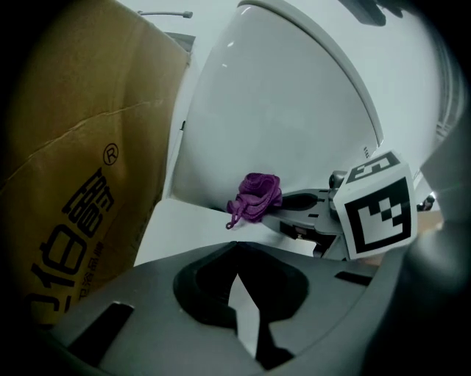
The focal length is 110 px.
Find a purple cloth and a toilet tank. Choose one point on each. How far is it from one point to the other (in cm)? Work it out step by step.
Purple cloth: at (259, 191), depth: about 16.1 cm
Toilet tank: at (282, 103), depth: about 10.6 cm
Offset in the image plane: about 10.5 cm
Depth offset = 16.1 - 10.6 = 5.5 cm
Total distance = sqrt(offset in the image plane^2 + depth offset^2) = sqrt(10.5^2 + 5.5^2) = 11.9 cm
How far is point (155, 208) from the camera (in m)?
0.127
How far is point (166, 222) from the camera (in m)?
0.126
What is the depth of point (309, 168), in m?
0.168
